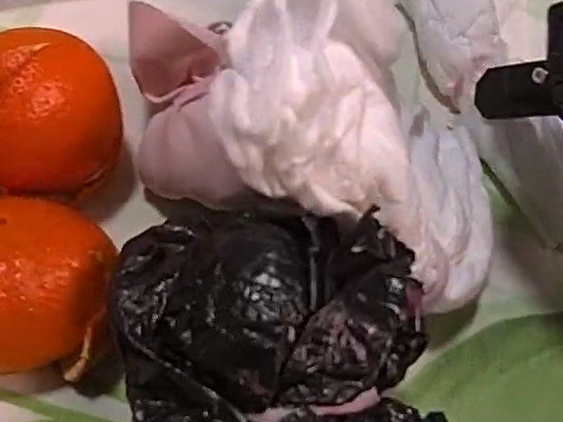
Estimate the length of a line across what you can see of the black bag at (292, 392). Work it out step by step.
True size ~ 5.4 cm
Edge pixels: (132, 421), (403, 373)
Size in pixels = sqrt((403 - 132)**2 + (421 - 373)**2) = 275 px
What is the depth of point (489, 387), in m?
0.162
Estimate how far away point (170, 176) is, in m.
0.151
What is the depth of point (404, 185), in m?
0.130
